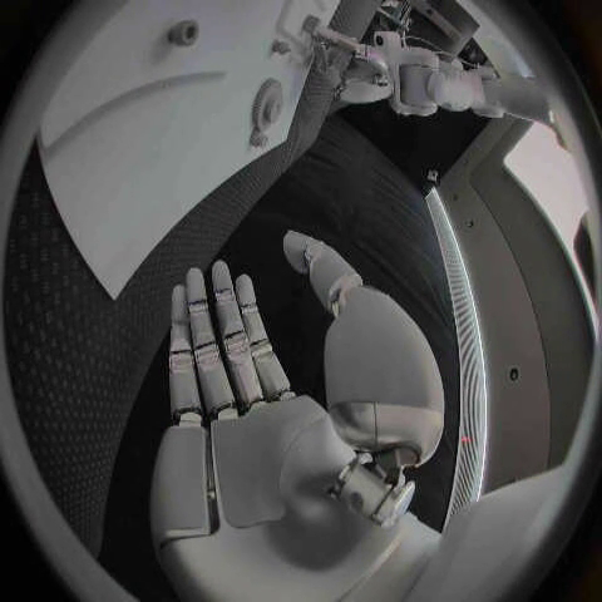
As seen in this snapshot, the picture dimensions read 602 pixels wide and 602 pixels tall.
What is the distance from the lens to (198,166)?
133 mm

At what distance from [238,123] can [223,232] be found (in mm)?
159

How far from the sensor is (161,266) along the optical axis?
153 millimetres

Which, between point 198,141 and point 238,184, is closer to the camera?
point 198,141

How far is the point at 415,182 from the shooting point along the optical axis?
2.137 metres

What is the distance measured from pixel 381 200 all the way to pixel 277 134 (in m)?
1.552

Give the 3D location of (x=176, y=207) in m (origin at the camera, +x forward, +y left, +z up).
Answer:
(0.133, 0.118, 0.074)

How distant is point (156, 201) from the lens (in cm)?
10.4

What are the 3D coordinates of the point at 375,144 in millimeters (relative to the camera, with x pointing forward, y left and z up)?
(1994, -1217, 1905)

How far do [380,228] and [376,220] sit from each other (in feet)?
0.246

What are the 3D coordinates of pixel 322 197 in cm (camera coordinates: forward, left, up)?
(111.1, -19.4, 58.9)

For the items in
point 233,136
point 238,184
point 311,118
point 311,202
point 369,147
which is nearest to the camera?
point 233,136

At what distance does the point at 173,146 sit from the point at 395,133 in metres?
2.972

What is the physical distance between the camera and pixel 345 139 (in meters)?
1.674

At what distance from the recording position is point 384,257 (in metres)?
1.132

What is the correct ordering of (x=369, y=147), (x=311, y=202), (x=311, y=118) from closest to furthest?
(x=311, y=118) → (x=311, y=202) → (x=369, y=147)

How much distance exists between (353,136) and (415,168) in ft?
3.787

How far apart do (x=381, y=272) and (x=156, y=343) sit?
120.0 cm

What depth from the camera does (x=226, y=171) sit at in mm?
185

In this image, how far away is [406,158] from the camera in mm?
1950

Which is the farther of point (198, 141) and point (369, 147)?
point (369, 147)

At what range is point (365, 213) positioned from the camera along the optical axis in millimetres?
1232

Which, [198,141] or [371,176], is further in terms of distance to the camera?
[371,176]
